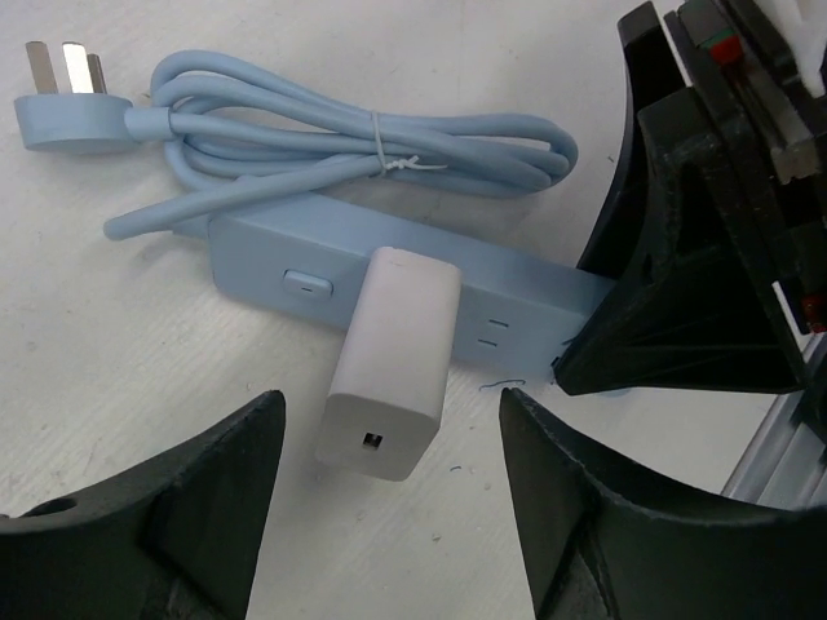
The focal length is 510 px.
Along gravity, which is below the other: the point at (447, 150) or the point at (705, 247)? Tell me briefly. The point at (447, 150) is lower.
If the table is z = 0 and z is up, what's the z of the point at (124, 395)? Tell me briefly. It's 0 mm up.
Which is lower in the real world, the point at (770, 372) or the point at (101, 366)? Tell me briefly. The point at (101, 366) is lower.
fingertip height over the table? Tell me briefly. I'd estimate 75 mm.
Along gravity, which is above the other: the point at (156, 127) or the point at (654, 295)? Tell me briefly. The point at (654, 295) is higher.
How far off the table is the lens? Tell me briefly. The camera is at 221 mm.
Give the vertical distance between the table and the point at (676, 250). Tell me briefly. Its height is 122 mm.
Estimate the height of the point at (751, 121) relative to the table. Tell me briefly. Its height is 147 mm.
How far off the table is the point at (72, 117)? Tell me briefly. It's 29 mm up.
